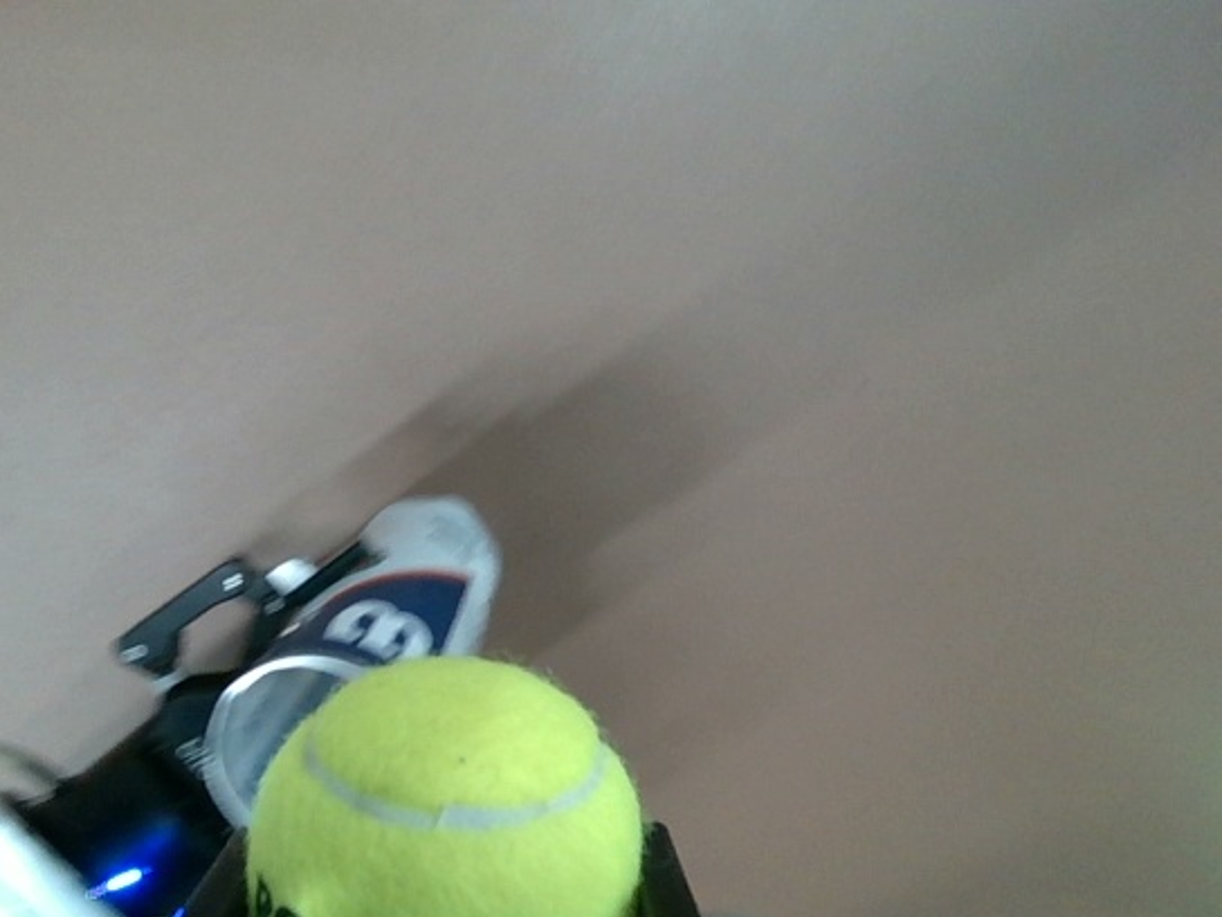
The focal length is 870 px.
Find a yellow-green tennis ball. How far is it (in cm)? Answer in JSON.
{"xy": [445, 837], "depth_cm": 12.3}
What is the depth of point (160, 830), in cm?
31.5
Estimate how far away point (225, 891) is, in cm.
13.1
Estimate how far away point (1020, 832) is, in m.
0.521
